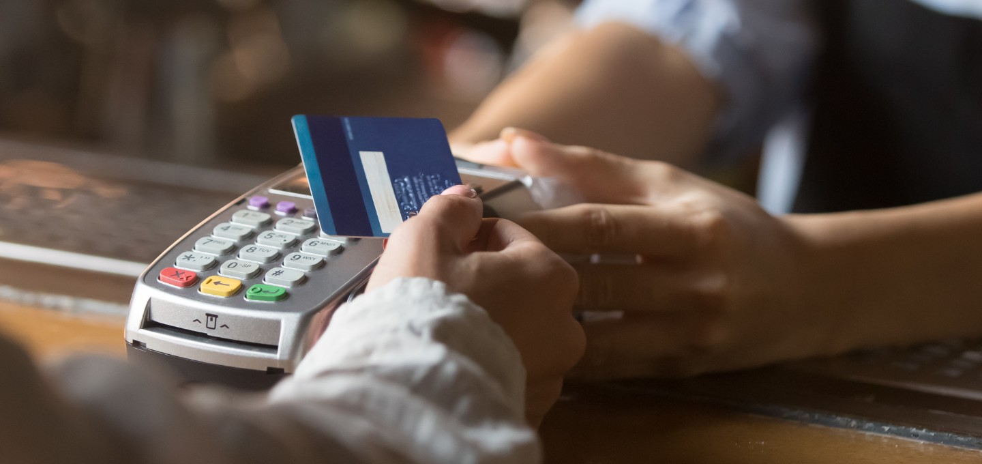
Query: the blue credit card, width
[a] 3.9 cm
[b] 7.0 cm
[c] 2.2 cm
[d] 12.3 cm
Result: [b]
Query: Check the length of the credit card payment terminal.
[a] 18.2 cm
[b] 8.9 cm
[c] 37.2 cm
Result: [a]
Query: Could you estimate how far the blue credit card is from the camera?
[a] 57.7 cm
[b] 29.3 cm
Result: [a]
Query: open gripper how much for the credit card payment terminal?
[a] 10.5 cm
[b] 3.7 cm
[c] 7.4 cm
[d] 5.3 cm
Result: [c]
